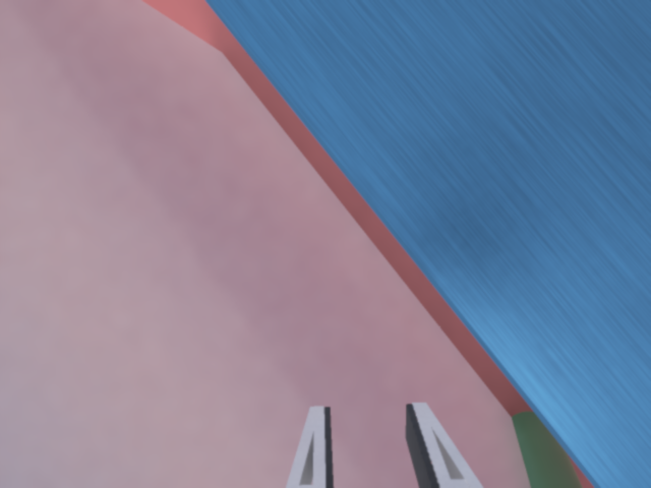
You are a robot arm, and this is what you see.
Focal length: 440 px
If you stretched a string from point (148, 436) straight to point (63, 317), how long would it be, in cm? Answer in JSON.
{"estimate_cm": 6.6}
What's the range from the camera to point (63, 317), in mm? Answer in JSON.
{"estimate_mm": 200}
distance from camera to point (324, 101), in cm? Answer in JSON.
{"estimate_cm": 15.7}
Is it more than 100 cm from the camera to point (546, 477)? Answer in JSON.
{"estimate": false}
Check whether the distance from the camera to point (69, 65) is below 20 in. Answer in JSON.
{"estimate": true}
